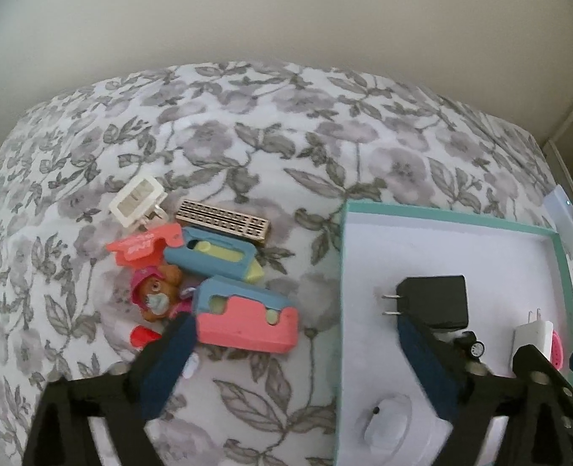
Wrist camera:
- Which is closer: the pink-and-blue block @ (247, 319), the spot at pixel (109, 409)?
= spot at pixel (109, 409)
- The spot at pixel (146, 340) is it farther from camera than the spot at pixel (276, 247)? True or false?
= false
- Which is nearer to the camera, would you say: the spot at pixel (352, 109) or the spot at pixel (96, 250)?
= spot at pixel (96, 250)
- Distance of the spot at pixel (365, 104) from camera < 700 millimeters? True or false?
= true
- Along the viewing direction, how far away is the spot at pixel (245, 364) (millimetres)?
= 170
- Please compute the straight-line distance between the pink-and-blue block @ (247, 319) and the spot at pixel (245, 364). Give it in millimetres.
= 46
